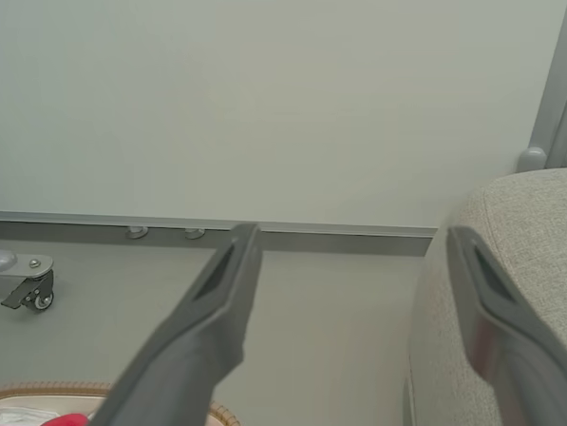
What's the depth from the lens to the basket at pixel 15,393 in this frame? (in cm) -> 47.9
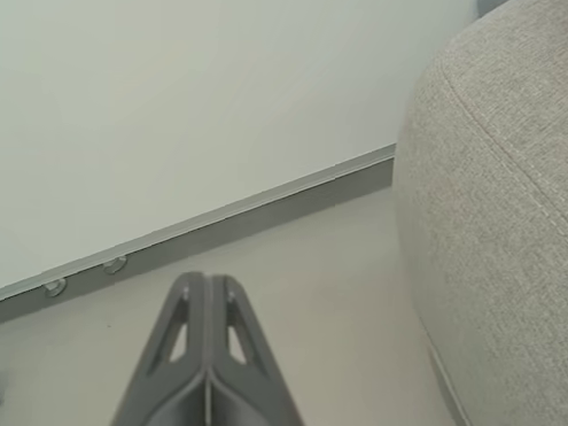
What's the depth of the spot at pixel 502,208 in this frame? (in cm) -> 29.1
